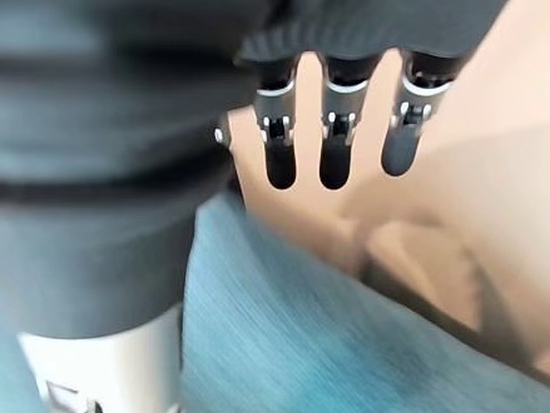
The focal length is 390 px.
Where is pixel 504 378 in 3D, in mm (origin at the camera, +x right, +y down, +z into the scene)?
(90, 68, 151)

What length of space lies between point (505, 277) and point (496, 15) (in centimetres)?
12.4

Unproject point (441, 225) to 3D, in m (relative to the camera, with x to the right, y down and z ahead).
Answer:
(0.080, 0.010, 0.194)

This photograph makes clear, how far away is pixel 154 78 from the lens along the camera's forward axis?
0.048 metres

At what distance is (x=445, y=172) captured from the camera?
20.0 centimetres

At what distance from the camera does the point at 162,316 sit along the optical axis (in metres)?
0.069

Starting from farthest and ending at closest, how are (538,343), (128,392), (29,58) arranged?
(538,343) > (128,392) > (29,58)

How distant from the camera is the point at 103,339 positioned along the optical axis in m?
0.066

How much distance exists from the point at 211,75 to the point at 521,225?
0.538ft

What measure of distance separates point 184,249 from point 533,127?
17.3cm

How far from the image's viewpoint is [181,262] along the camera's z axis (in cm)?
7.0

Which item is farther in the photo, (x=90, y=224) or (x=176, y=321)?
(x=176, y=321)

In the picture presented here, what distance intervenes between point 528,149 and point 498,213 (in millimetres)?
29

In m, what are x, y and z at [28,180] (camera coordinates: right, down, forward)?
(-0.031, -0.003, 0.049)

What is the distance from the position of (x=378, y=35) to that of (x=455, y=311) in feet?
0.468

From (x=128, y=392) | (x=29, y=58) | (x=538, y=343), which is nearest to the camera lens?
(x=29, y=58)

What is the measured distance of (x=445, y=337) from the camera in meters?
0.169

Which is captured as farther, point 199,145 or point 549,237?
point 549,237

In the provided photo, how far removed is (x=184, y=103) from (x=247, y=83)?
0.017 metres

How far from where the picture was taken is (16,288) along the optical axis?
0.057 m

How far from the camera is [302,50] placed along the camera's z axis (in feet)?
0.286

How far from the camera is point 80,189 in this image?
50 millimetres

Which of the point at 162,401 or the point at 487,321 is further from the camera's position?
the point at 487,321
